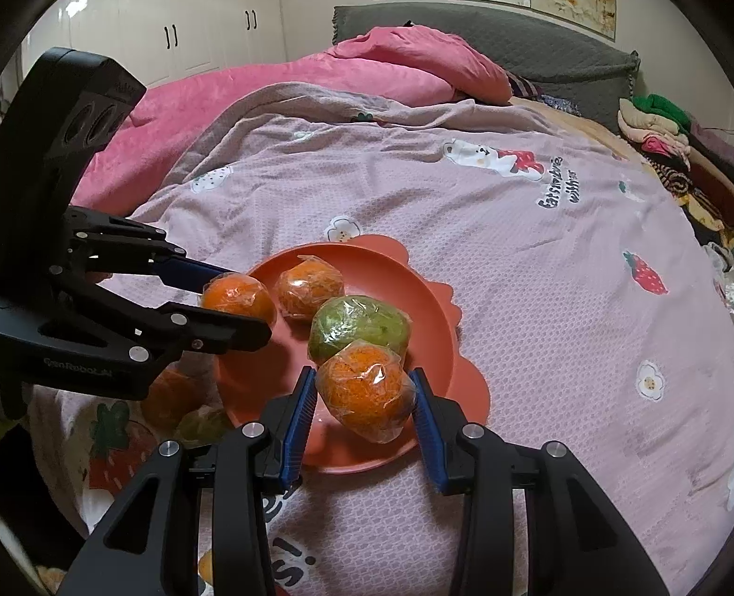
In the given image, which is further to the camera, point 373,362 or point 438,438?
point 373,362

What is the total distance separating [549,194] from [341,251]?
275 millimetres

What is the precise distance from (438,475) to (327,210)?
23.4cm

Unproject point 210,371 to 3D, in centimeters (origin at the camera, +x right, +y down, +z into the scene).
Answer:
(-9.8, 4.6, 15.7)

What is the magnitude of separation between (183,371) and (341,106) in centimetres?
41.6

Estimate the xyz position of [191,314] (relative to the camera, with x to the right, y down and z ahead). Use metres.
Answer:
(-0.072, 0.007, 0.103)

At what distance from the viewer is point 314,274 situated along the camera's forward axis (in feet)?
0.570

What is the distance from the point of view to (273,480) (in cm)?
6.2

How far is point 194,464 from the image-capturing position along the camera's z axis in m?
0.062

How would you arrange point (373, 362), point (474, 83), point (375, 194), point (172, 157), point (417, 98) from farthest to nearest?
point (474, 83) > point (417, 98) > point (172, 157) > point (375, 194) > point (373, 362)

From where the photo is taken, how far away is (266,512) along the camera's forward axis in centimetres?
10.8

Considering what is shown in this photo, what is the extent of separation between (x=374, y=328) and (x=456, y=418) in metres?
0.067

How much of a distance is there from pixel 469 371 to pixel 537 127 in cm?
65.2

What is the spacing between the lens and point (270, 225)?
0.774 ft

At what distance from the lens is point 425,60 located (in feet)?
1.943

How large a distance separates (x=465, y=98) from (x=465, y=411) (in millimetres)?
969

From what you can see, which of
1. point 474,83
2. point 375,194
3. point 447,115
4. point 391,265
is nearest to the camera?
point 391,265

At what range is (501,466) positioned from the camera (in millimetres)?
60

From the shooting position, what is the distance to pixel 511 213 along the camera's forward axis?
24.9cm

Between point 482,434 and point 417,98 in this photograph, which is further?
point 417,98

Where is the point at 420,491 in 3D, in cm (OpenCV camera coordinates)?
(2.5, 8.8, 10.8)

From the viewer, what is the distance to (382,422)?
0.302 ft

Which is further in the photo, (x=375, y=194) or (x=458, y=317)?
(x=375, y=194)
